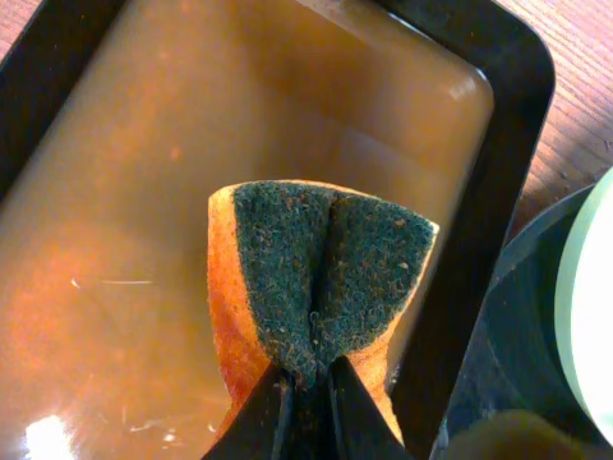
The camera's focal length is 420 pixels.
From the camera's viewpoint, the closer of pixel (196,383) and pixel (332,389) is pixel (332,389).
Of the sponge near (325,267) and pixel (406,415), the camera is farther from pixel (406,415).
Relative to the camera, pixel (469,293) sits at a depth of 17.3 cm.
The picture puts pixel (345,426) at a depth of 6.2 cm.
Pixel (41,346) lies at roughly 15.4 cm from the camera.
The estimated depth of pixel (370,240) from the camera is 9.3 cm.
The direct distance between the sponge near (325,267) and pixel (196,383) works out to 10.5 cm.
